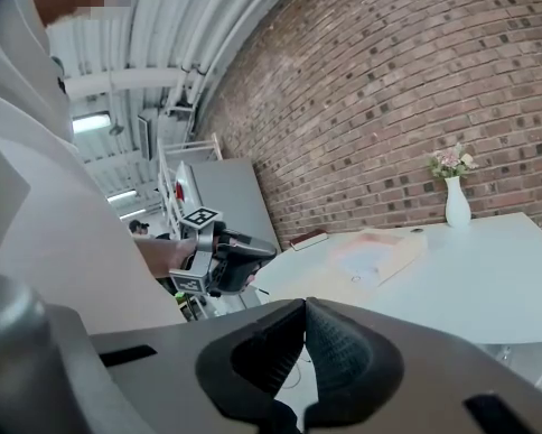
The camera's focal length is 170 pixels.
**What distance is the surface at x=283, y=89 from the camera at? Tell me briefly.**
116.5 cm.

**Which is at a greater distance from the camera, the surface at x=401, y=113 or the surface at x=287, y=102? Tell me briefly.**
The surface at x=287, y=102 is the more distant one.

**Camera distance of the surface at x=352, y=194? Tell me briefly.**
99.5 cm from the camera.

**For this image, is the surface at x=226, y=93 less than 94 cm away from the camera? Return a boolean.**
false

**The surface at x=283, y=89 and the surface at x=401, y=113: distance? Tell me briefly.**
Best guess: 93.0 cm.

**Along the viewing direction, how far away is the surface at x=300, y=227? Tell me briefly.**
It's roughly 147.9 cm from the lens.

